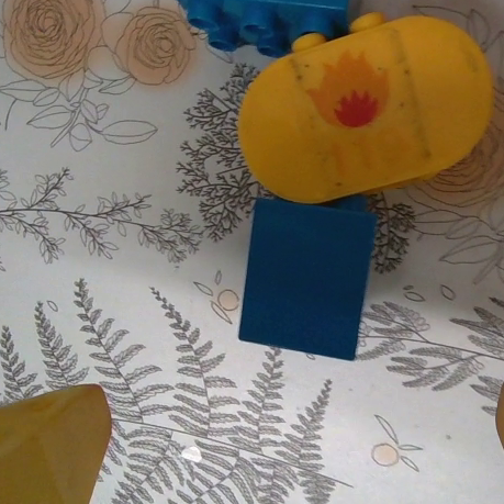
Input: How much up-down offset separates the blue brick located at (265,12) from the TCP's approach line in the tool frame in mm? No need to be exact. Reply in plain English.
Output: The blue brick located at (265,12) is 79 mm up.
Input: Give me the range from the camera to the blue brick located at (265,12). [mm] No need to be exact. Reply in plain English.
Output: That's 113 mm.
